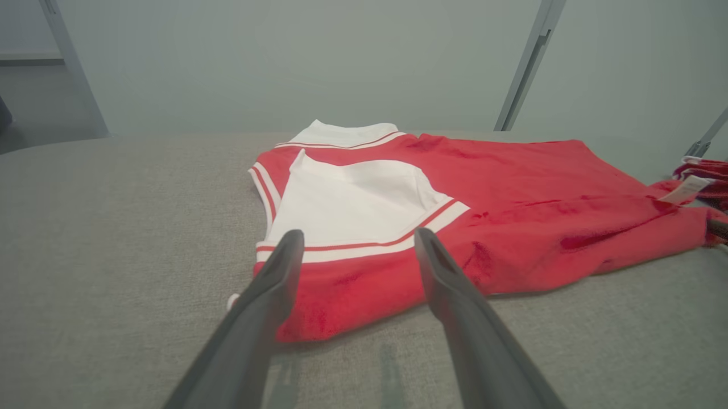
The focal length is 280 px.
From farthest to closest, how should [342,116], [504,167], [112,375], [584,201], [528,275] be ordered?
[342,116] > [504,167] > [584,201] > [528,275] > [112,375]

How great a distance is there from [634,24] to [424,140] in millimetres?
789

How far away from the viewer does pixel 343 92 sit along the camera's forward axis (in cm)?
64.7

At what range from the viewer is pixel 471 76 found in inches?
26.58

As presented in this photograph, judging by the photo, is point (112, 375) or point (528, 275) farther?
point (528, 275)

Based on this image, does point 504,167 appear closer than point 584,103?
Yes

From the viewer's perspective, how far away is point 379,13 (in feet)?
1.816

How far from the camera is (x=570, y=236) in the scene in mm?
185

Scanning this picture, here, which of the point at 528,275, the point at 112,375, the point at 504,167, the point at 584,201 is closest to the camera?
the point at 112,375

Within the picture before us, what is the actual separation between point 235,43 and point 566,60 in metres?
0.786

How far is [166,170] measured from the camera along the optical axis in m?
0.262

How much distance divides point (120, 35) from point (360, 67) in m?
0.471

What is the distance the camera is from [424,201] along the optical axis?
0.224 m

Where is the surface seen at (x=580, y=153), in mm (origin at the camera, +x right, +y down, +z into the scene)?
(290, -88, 363)

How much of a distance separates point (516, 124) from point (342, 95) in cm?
50.6

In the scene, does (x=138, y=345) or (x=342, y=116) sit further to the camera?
(x=342, y=116)

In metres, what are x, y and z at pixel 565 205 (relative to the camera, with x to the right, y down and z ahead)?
(0.165, -0.011, 0.223)

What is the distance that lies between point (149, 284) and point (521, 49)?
2.740 feet

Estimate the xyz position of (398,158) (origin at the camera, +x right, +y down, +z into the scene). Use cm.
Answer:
(3.8, -6.6, 30.3)

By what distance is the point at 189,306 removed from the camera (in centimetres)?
15.5

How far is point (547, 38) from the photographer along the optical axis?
636 millimetres

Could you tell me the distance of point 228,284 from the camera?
0.552ft

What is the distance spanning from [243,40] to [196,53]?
100 millimetres
